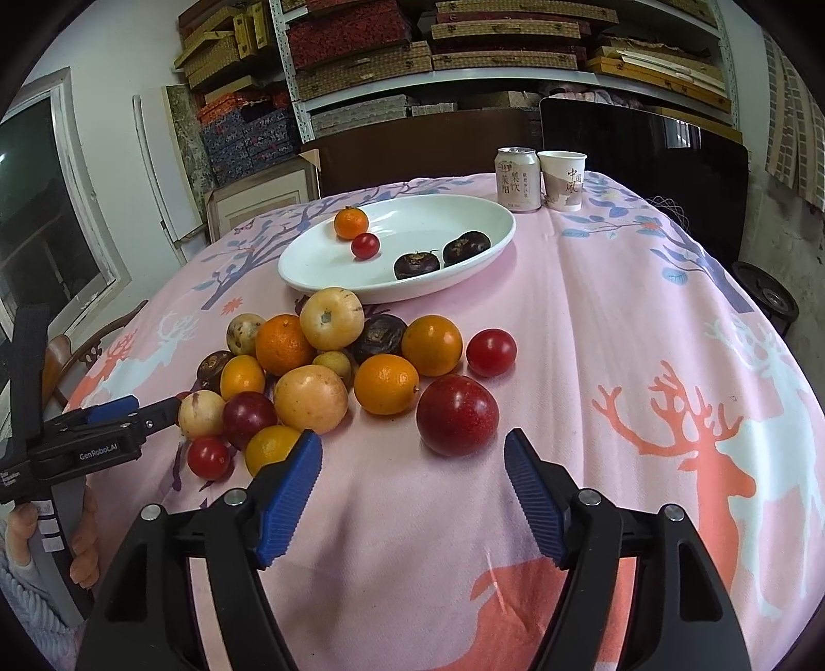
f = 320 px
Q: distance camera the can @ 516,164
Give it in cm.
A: 36 cm.
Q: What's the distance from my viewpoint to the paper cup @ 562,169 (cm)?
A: 34 cm.
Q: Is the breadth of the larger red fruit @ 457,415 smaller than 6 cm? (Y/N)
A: Y.
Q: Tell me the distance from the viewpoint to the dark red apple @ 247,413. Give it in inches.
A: 7 in.
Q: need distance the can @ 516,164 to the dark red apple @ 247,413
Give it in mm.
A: 417 mm.
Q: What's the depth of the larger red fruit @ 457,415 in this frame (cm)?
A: 14 cm.
